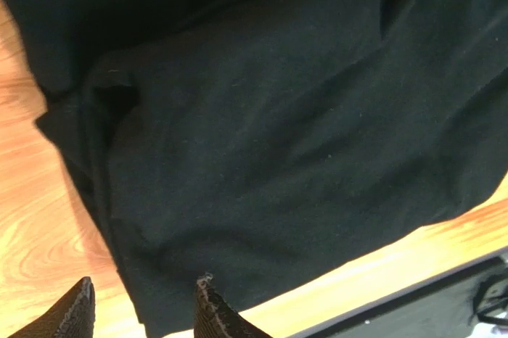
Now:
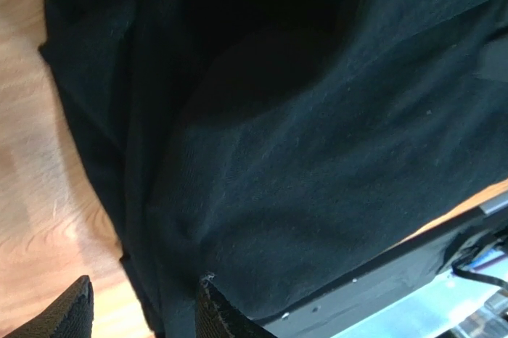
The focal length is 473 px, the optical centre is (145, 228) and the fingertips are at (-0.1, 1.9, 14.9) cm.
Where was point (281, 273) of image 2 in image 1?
[233, 278]
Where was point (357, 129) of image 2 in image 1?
[268, 168]
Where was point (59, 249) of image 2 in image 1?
[72, 259]
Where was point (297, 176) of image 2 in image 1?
[228, 202]
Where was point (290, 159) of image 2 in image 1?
[219, 189]
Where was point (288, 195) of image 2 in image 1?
[226, 216]
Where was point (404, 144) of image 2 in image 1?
[316, 179]
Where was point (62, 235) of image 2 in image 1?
[73, 248]
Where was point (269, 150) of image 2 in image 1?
[192, 180]
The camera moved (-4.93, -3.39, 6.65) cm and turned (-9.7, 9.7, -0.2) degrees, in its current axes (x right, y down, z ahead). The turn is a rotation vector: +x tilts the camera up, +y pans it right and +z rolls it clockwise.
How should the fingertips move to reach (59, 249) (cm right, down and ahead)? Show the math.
Match in image 1: (72, 259)
Lens distortion: small
Without the rotation = (72, 259) rotated by (9.7, -9.7, 0.2) degrees = (-14, 178)
Disparity in x = -14 - 59 = -73 px
Pixels from centre = -14 - 145 = -159 px
Depth = (focal length × move right - pixels from centre × move ahead) / disparity = (473 × (-4.93) - (-159) × 6.65) / (-73) = (-2331.89 - (-1057.35)) / (-73) = -1274.54 / (-73) = 17.5 cm
Right of the camera = (x - centre x) × depth / focal length = (59 - 145) × 17.5 / 473 = -3.2 cm
Down from the camera = (y - centre y) × depth / focal length = (249 - 228) × 17.5 / 473 = 0.8 cm
Offset = (right, down, depth) - fingertips = (-3.2, 0.8, 17.5) - (-0.1, 1.9, 14.9) = (-3.1, -1.1, 2.6) cm
Would the fingertips close on that exact spot? no
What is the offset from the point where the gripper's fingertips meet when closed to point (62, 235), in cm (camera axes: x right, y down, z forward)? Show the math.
Match in image 1: (73, 248)
Lens distortion: small
Without the rotation = (73, 248) rotated by (9.7, -9.7, 0.2) degrees = (-13, 166)
Disparity in x = -13 - 62 = -75 px
Pixels from centre = -13 - 145 = -158 px
Depth = (focal length × move right - pixels from centre × move ahead) / disparity = (473 × (-4.93) - (-158) × 6.65) / (-75) = (-2331.89 - (-1050.7)) / (-75) = -1281.19 / (-75) = 17.1 cm
Right of the camera = (x - centre x) × depth / focal length = (62 - 145) × 17.1 / 473 = -3.0 cm
Down from the camera = (y - centre y) × depth / focal length = (235 - 228) × 17.1 / 473 = 0.3 cm
Offset = (right, down, depth) - fingertips = (-3.0, 0.3, 17.1) - (-0.1, 1.9, 14.9) = (-2.9, -1.6, 2.2) cm
Would the fingertips close on that exact spot? no
